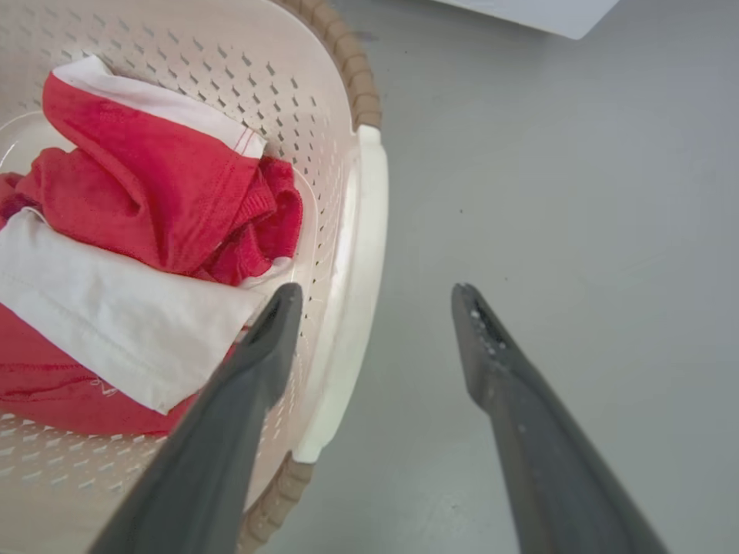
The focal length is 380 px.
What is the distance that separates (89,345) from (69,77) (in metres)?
0.171

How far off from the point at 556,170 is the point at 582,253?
7.4 centimetres

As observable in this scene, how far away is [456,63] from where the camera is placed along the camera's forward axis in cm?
32.3

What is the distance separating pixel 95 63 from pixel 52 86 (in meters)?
0.032

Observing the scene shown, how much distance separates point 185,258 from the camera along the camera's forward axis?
0.800 feet

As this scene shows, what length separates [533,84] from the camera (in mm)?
328

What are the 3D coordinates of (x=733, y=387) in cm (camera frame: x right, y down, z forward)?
(30.4, 9.2, 30.6)

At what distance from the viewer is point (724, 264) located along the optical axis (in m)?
0.320

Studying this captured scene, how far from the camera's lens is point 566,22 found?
10.54 inches

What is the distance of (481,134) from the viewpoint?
1.051 feet

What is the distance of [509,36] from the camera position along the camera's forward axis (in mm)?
324

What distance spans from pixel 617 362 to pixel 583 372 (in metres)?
0.032

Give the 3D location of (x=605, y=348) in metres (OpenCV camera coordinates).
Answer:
(0.190, 0.057, 0.304)

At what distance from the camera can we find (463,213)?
31.2 cm

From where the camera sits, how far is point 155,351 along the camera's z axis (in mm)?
229

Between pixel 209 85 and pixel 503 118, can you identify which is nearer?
pixel 209 85

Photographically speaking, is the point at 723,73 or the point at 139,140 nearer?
the point at 139,140

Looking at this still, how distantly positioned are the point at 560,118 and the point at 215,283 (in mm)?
314

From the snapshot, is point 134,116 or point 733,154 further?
point 733,154

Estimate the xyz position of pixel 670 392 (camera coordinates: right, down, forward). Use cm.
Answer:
(24.4, 9.4, 30.2)

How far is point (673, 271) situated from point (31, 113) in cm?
52.1
